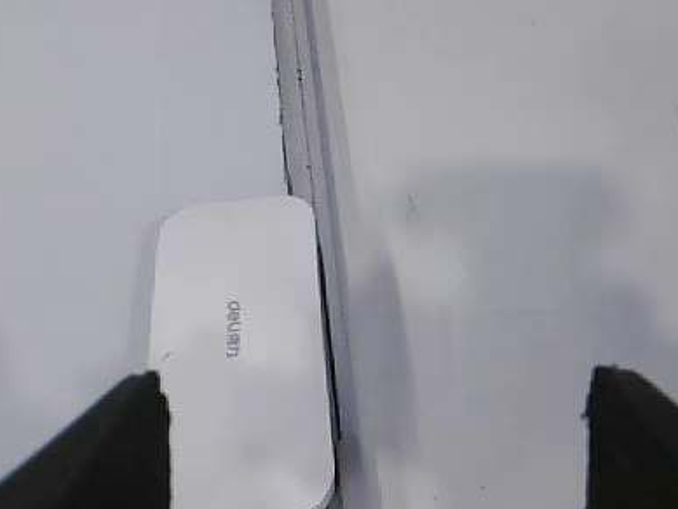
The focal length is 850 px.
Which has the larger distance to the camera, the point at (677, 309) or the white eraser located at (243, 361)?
the point at (677, 309)
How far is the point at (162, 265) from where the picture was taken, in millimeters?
319 millimeters
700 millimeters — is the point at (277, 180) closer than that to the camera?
yes
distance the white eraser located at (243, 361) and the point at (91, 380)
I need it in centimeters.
7.4 centimeters
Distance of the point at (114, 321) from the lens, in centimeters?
34.5 centimeters
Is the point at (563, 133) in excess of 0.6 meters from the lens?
no
